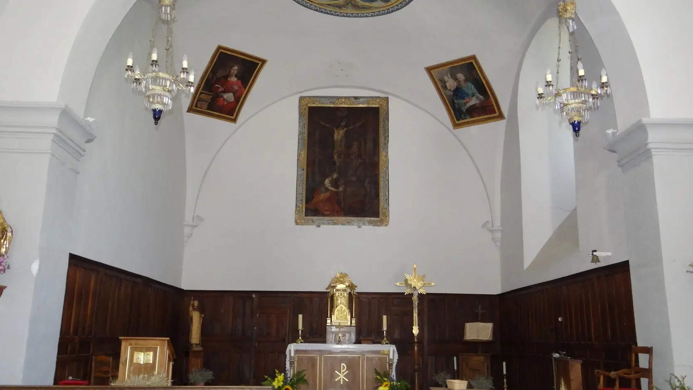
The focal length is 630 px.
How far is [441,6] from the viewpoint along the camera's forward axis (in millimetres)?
10407

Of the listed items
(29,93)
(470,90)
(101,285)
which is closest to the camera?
(29,93)

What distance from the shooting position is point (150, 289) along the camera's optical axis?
1066 cm

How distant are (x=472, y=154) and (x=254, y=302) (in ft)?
17.7

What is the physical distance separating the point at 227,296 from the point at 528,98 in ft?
22.8

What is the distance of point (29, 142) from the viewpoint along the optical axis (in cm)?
646

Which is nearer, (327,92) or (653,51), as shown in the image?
(653,51)

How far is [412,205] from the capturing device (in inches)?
521

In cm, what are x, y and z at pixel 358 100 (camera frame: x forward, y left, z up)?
(1366, -26, 204)

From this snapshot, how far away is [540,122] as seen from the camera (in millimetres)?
11598

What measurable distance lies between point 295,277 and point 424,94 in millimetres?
4582

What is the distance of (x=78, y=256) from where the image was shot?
25.5ft

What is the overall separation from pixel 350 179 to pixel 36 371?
8.10m

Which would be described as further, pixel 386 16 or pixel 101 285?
pixel 386 16

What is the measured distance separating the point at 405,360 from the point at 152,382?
7.61 metres

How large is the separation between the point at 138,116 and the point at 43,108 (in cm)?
336

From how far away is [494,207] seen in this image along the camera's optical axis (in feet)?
42.5

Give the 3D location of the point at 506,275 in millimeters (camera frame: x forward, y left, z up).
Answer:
(12377, -3116, -1558)

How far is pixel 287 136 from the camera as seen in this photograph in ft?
44.5

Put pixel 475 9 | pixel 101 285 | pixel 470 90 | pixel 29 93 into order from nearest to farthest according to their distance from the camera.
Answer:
pixel 29 93, pixel 101 285, pixel 475 9, pixel 470 90

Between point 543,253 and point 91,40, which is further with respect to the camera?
point 543,253

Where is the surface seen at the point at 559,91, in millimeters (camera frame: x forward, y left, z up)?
(6133, -2059, 1004)

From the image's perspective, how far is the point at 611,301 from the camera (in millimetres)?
7998
